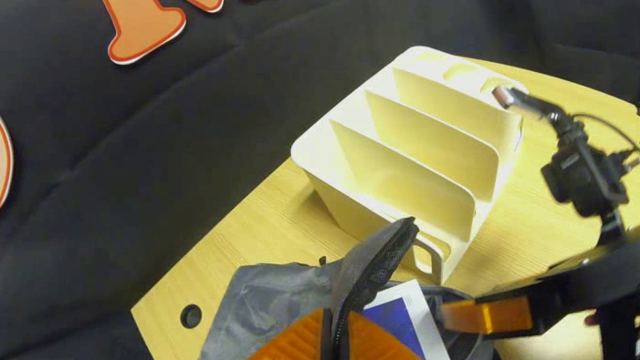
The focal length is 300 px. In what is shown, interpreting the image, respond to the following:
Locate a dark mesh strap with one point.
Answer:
[374, 267]

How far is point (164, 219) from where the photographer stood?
19.22 inches

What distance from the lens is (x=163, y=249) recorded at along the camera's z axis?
1.706 feet

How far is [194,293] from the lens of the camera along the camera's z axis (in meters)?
0.502

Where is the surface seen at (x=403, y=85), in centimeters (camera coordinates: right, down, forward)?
(14.6, -19.1, 47.4)

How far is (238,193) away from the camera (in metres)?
0.611

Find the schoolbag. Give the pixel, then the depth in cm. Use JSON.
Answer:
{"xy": [265, 308], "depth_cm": 39.7}

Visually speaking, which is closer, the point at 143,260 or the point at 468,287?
the point at 468,287

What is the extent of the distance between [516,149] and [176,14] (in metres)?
0.609

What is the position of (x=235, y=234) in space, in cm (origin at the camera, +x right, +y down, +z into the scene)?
(-17.5, 12.6, 57.0)

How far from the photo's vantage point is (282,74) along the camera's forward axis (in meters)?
0.528

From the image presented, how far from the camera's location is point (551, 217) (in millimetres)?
365

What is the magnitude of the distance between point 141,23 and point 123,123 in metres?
0.165

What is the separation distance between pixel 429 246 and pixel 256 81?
42.1 centimetres

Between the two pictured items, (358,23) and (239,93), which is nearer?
(239,93)

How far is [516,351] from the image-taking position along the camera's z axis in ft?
0.835

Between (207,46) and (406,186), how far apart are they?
15.22 inches

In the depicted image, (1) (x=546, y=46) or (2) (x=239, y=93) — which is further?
(1) (x=546, y=46)

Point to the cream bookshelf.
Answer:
(411,153)

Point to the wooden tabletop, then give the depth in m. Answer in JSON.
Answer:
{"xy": [256, 243], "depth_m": 0.542}

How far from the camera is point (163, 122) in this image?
0.397 metres
